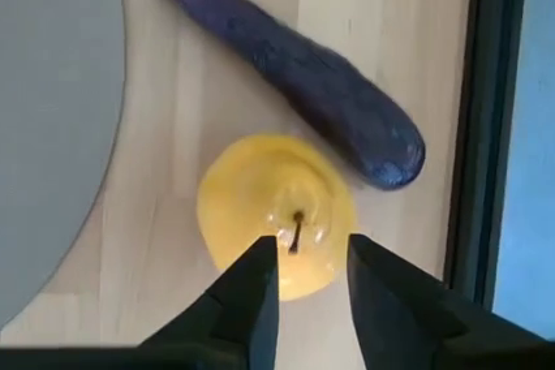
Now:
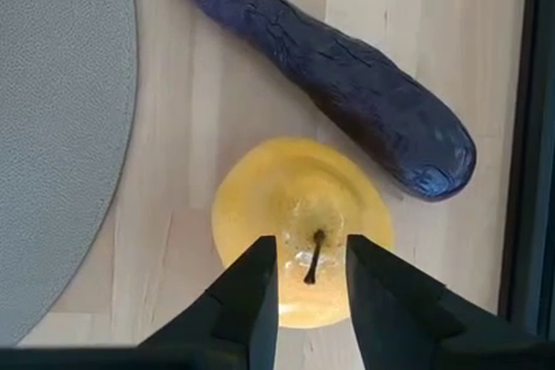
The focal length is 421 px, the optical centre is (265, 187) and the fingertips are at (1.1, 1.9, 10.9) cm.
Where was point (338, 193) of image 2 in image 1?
[312, 182]
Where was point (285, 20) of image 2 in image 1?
[264, 28]
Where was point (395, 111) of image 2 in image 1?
[358, 112]
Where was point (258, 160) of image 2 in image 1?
[240, 154]
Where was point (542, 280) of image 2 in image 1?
[479, 257]
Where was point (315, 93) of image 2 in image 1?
[290, 94]
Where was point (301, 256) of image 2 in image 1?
[282, 234]
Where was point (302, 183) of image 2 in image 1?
[281, 174]
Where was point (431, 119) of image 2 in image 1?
[389, 119]
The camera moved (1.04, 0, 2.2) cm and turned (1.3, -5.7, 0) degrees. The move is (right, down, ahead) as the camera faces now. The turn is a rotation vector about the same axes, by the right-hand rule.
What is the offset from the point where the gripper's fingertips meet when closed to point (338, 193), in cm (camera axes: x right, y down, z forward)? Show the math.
In image 1: (312, 182)
Lens distortion: small
Corrected for the turn = (312, 182) rotated by (-1.3, 5.7, 0) degrees = (355, 192)
Parallax in x = 355 - 338 = 17 px
Pixels from centre = 355 - 265 = 90 px
Depth = (focal length * move right - pixels from centre * move ahead) / parallax = (421 * 1.04 - 90 * 2.2) / 17 = (437.84 - 198) / 17 = 239.84 / 17 = 14.1 cm
Right of the camera = (x - centre x) * depth / focal length = (338 - 265) * 14.1 / 421 = 2.4 cm
Down from the camera = (y - centre y) * depth / focal length = (193 - 187) * 14.1 / 421 = 0.2 cm
From the fingertips = (right, down, depth) - fingertips = (2.4, 0.2, 14.1) - (1.1, 1.9, 10.9) = (1.3, -1.7, 3.2) cm
Would the fingertips close on that exact spot? no
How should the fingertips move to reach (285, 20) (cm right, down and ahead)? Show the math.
In image 1: (264, 28)
Lens distortion: small
Corrected for the turn = (264, 28) rotated by (-1.3, 5.7, 0) degrees = (306, 38)
Parallax in x = 306 - 285 = 21 px
Pixels from centre = 306 - 265 = 41 px
Depth = (focal length * move right - pixels from centre * move ahead) / parallax = (421 * 1.04 - 41 * 2.2) / 21 = (437.84 - 90.2) / 21 = 347.64 / 21 = 16.6 cm
Right of the camera = (x - centre x) * depth / focal length = (285 - 265) * 16.6 / 421 = 0.8 cm
Down from the camera = (y - centre y) * depth / focal length = (20 - 187) * 16.6 / 421 = -6.6 cm
From the fingertips = (right, down, depth) - fingertips = (0.8, -6.6, 16.6) - (1.1, 1.9, 10.9) = (-0.3, -8.5, 5.7) cm
Would the fingertips close on that exact spot? no
